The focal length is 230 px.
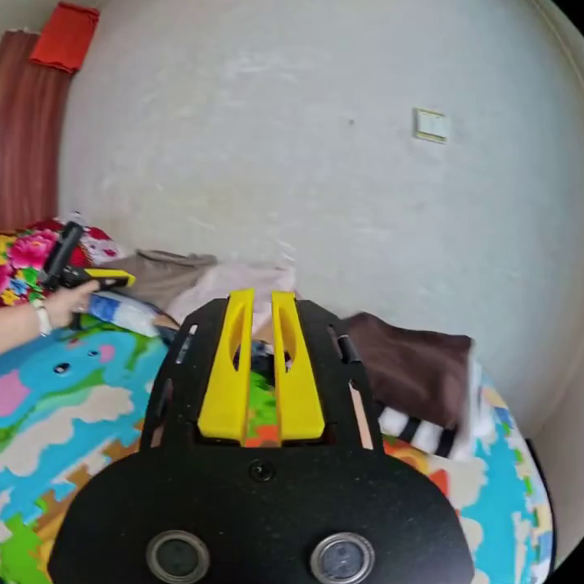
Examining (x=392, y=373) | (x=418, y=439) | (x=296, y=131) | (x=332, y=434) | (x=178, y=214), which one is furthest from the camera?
(x=178, y=214)

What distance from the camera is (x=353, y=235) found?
82.8 centimetres

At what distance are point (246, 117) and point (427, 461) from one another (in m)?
1.195

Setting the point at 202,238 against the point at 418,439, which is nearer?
the point at 418,439

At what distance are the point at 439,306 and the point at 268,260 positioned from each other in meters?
0.711

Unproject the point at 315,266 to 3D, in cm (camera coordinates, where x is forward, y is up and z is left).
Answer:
(89.0, 9.7, -9.3)

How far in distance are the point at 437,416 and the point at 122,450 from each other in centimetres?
59.7

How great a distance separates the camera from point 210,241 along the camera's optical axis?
951 millimetres

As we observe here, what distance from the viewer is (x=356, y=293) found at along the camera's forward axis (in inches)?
34.82

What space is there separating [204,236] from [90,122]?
1.223m

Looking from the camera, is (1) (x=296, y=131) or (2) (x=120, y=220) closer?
(1) (x=296, y=131)

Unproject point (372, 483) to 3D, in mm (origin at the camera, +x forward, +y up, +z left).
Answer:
(43, -45, -21)

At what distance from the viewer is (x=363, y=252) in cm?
83.9

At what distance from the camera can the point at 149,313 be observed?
69.1cm

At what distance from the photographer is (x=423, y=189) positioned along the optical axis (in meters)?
0.725

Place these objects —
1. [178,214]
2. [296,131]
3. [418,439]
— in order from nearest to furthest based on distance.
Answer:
[418,439]
[296,131]
[178,214]

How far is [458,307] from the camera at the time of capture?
2.654 feet

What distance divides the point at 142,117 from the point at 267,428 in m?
1.411

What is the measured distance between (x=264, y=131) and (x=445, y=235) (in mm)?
783

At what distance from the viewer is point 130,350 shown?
0.589 metres

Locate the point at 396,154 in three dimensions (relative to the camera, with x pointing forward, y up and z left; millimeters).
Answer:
(706, 481, -388)

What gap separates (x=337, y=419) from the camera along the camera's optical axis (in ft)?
0.205
